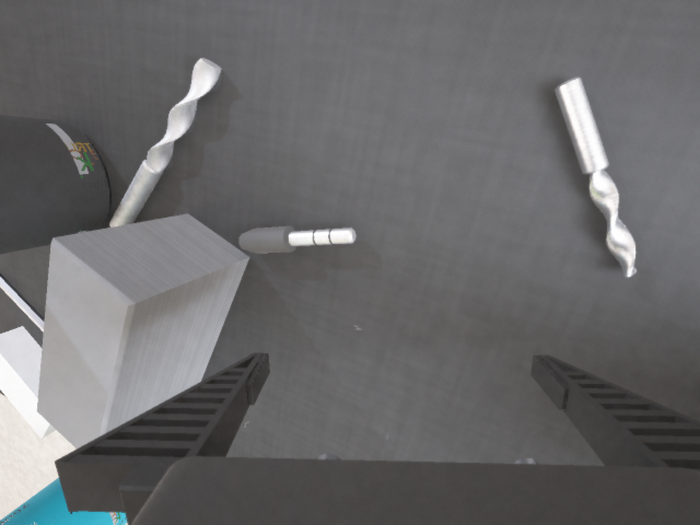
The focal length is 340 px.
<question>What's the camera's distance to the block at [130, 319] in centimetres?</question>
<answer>11.7 centimeters</answer>
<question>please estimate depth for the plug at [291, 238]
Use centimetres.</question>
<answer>14.6 centimeters</answer>
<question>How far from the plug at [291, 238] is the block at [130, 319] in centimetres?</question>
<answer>6.5 centimeters</answer>
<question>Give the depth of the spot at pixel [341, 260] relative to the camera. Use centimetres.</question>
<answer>15.0 centimeters</answer>
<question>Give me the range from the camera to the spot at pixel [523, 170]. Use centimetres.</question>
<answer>11.5 centimeters</answer>
